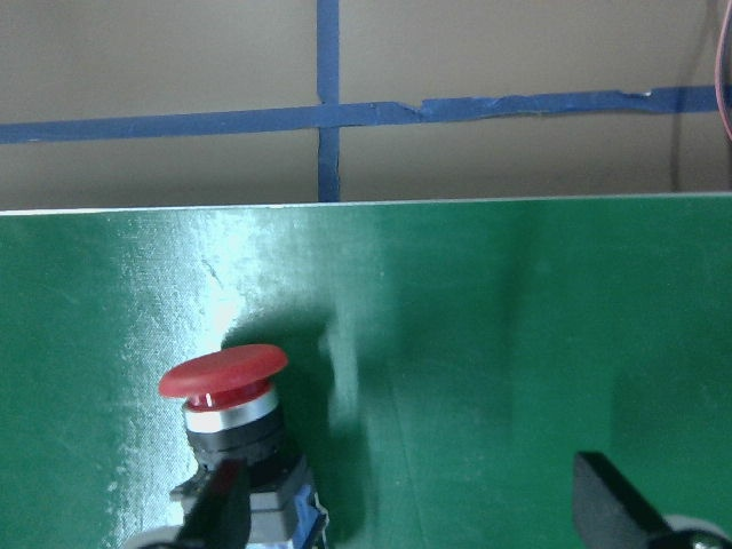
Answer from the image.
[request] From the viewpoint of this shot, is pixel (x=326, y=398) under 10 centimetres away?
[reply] no
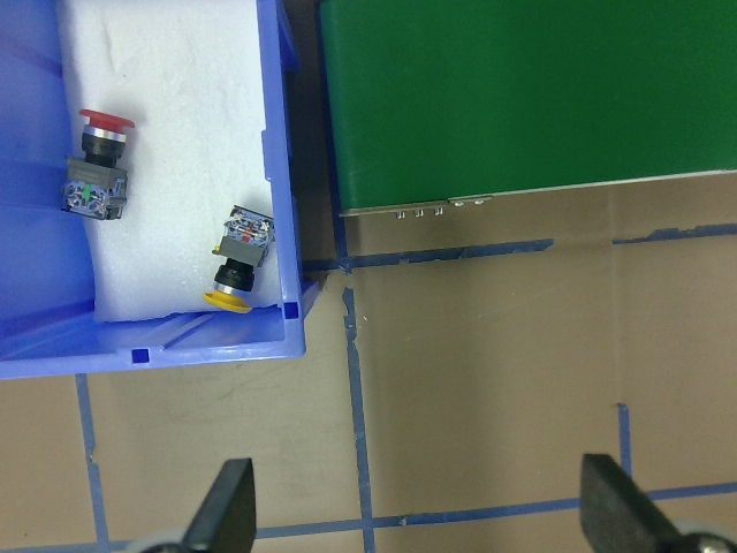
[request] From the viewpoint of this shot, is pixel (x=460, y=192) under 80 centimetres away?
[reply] yes
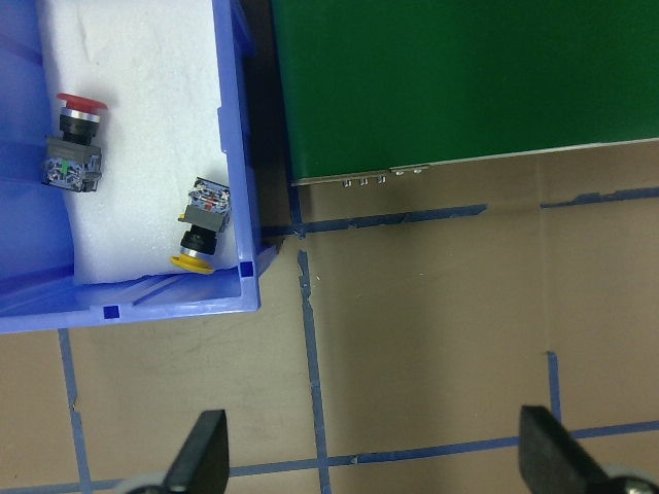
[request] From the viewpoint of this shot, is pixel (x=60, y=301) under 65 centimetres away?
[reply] yes
